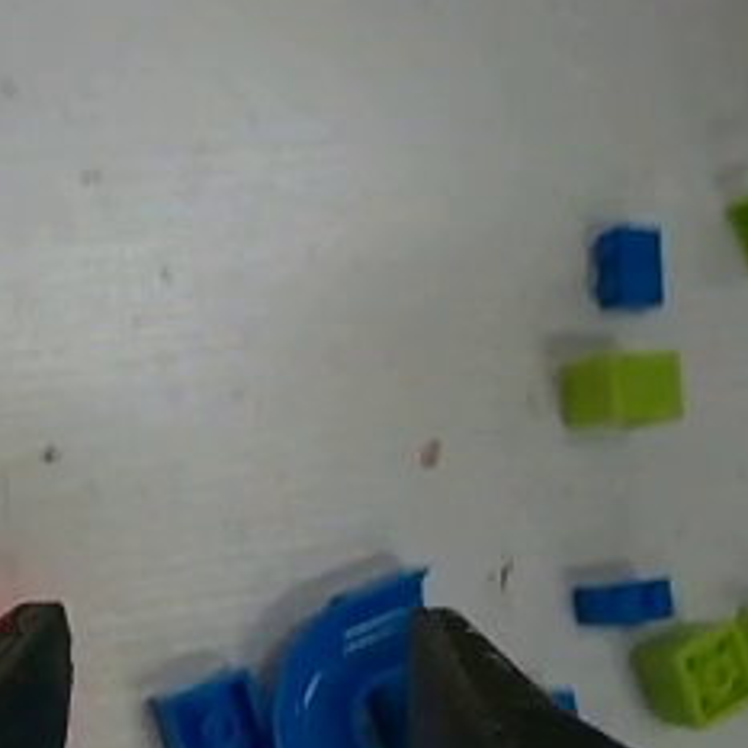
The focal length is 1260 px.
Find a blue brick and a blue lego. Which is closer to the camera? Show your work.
Blue brick: pixel (627, 255), depth ~ 24.6 cm
Blue lego: pixel (213, 720), depth ~ 20.9 cm
Compare the depths: 20.9 < 24.6
Answer: blue lego
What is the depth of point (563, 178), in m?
0.251
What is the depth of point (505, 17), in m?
0.249
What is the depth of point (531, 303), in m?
0.246
